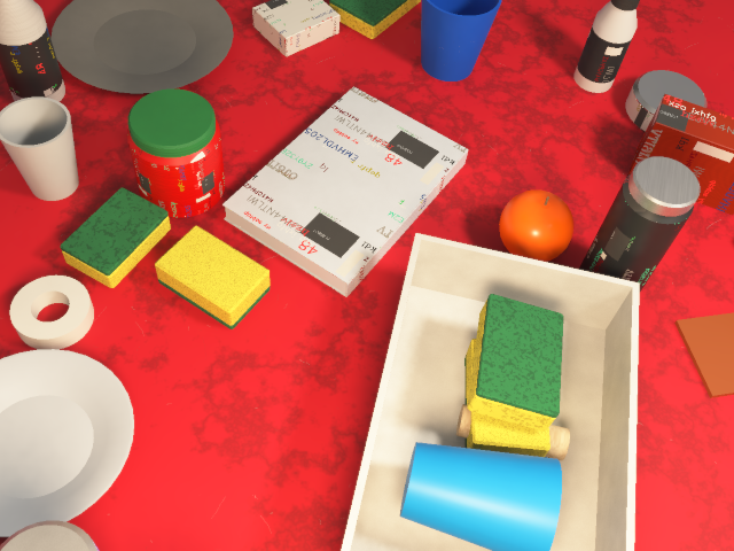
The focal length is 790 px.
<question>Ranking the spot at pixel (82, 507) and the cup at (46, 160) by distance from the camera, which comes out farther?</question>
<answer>the cup at (46, 160)</answer>
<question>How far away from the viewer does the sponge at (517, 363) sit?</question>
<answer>25.0 inches.</answer>
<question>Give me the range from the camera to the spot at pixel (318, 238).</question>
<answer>The spot at pixel (318, 238) sits about 29.7 inches away.</answer>
